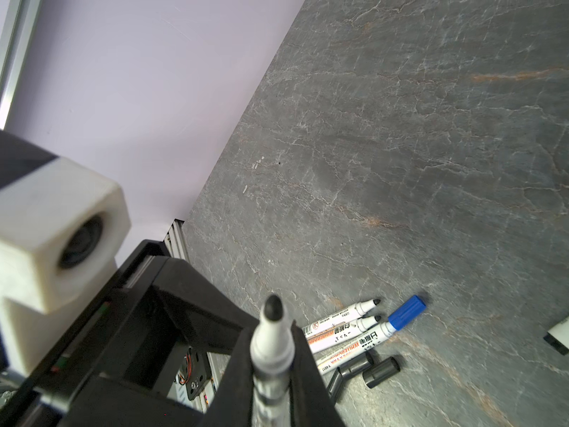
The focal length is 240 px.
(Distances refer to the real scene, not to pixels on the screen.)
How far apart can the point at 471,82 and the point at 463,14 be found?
0.279 feet

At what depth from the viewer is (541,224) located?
0.647ft

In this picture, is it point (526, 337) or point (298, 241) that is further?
point (298, 241)

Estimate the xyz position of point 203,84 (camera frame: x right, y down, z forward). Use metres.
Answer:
(-0.182, -0.270, 0.515)

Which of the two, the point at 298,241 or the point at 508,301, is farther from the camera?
the point at 298,241

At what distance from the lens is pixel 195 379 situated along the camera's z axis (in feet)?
1.411

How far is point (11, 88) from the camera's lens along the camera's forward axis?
36.3 cm

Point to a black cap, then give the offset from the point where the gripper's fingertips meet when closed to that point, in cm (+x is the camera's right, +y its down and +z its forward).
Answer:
(380, 371), offset (9.7, 9.2, 14.2)

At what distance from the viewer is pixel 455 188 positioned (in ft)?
0.789

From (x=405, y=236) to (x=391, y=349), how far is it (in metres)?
0.106

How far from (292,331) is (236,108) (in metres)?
0.576

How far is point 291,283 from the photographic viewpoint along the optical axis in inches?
13.58

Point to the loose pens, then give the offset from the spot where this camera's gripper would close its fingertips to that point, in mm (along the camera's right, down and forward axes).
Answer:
(332, 327), offset (61, 74, 185)

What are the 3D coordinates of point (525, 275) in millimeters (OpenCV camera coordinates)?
(183, 44, 197)

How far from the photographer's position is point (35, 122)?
41.9cm

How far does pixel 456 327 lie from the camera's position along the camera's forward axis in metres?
0.217

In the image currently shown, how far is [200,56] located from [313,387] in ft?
1.903

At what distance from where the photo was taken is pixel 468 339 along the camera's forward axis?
21.0 cm

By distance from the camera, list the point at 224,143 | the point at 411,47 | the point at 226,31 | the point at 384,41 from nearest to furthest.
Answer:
the point at 411,47 → the point at 384,41 → the point at 226,31 → the point at 224,143
